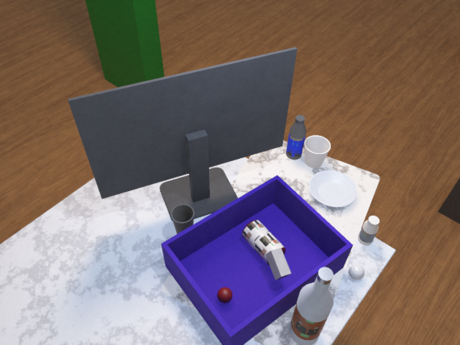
How far from the camera would you say the point at <198, 83> is? Reply in plain English. Answer: From the viewpoint of this photo, the point at <198, 83> is 1.0 metres away.
Quick sanity check: the bottle at pixel <296, 139> more than 1 metre out from the camera? True or false? Answer: true
Let me know the depth of the box at pixel <278, 264>. Reply in plain English. Answer: The range from the camera to the box at pixel <278, 264> is 1.1 metres.
what is distance of the point at <188, 256> to the camera
Reply in plain English. Answer: The point at <188, 256> has a depth from the camera of 1.2 metres.
Looking at this photo, is the cup at pixel <316, 147> farther from the camera than the point at <304, 328>? True or false? Answer: true
